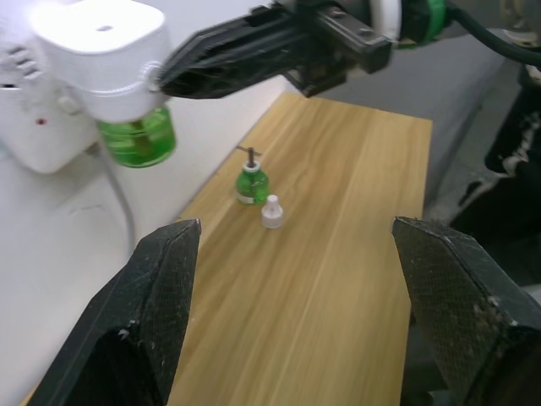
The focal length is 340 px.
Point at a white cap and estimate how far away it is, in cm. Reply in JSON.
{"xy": [272, 212], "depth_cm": 41.2}
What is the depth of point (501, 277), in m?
0.066
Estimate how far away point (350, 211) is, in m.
0.445
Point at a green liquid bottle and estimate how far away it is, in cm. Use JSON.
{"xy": [138, 134], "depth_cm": 20.0}
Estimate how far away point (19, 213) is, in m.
0.230
